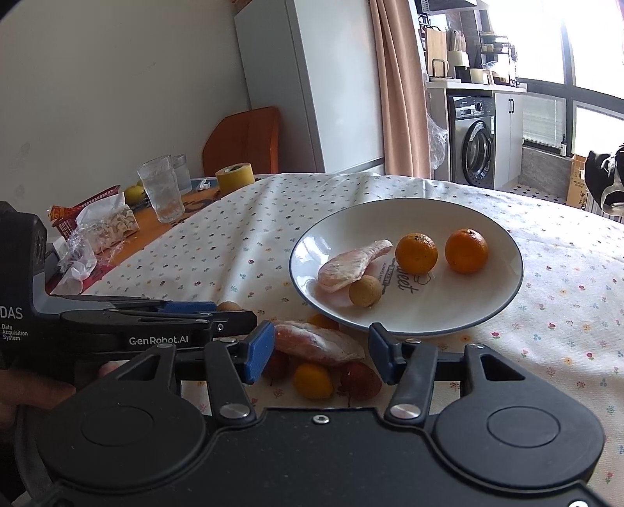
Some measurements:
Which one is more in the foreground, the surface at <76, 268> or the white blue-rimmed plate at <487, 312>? the white blue-rimmed plate at <487, 312>
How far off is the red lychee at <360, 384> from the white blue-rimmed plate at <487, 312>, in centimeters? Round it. approximately 10cm
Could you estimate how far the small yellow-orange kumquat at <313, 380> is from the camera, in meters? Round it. approximately 0.17m
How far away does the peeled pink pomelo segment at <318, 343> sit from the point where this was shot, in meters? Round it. approximately 0.18m
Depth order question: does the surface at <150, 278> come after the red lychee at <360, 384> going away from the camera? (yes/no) yes
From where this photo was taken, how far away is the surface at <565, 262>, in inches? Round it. approximately 9in
